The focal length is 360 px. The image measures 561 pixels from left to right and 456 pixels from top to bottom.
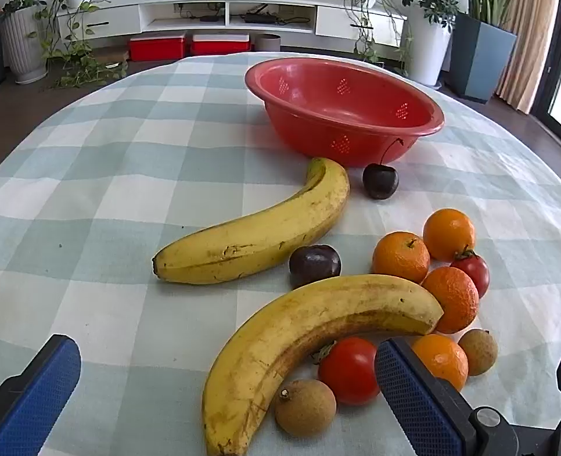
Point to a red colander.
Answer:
(345,112)

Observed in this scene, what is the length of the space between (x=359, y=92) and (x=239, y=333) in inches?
13.23

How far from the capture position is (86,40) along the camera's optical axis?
1.678m

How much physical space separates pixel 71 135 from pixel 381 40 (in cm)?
197.8

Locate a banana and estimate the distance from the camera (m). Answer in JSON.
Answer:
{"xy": [296, 336], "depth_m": 0.161}

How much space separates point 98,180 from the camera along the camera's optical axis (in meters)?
0.267

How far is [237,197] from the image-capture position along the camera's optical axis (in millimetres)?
272

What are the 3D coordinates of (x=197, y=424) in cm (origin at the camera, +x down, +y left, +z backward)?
(9.0, 3.5, -14.3)

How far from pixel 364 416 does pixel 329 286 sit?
0.229 ft

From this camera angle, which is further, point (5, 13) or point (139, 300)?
point (5, 13)

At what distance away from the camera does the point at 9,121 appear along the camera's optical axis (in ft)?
4.486

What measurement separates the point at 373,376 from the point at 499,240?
0.201 metres

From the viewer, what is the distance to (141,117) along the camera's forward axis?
35.3 cm

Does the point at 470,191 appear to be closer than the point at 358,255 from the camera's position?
No

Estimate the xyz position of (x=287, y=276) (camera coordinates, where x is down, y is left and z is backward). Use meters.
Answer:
(0.030, -0.005, -0.220)

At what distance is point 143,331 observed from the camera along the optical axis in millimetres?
177

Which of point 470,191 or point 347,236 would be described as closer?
point 347,236

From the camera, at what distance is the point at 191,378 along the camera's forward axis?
0.530 feet

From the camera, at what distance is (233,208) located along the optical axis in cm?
26.3
